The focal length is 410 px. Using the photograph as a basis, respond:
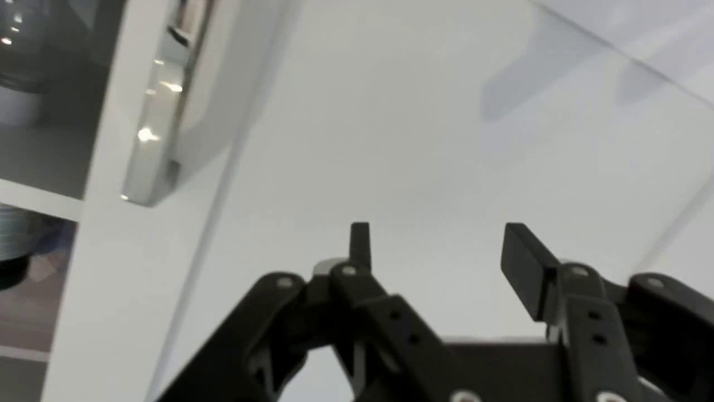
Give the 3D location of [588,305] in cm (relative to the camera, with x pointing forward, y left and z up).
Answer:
(9.9, -5.5, -2.5)

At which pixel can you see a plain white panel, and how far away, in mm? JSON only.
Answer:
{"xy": [401, 122], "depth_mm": 217}

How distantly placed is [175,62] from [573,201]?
24.0cm

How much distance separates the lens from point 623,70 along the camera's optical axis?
0.225m

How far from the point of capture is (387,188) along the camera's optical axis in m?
0.235

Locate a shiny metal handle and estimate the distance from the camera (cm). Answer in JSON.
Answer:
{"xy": [153, 134], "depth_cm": 17.0}

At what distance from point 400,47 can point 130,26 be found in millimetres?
117

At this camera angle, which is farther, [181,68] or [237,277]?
[237,277]

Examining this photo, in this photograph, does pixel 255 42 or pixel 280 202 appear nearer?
pixel 255 42

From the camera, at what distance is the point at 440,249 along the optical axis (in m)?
0.264

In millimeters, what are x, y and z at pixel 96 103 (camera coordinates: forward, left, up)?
(342, 220, 82)

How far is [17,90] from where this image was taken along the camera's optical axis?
0.262m

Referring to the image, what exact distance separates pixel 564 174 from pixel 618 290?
144 mm

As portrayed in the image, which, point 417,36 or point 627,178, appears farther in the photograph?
point 627,178

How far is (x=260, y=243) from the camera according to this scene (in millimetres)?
236

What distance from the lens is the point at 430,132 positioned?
0.223 metres

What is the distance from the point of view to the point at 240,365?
8.6 centimetres

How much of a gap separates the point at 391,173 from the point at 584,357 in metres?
0.161

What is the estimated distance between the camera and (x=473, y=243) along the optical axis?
0.267m
